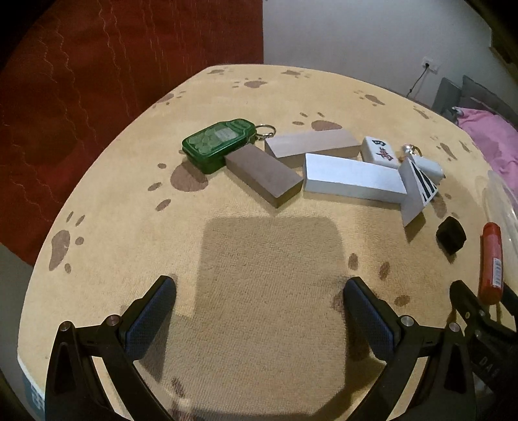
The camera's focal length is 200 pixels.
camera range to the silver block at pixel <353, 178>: 14 cm.
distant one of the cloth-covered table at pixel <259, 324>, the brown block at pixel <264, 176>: The brown block.
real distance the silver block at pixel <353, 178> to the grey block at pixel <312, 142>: 5 cm.
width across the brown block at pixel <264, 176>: 3 cm.
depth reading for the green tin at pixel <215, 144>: 15 cm.
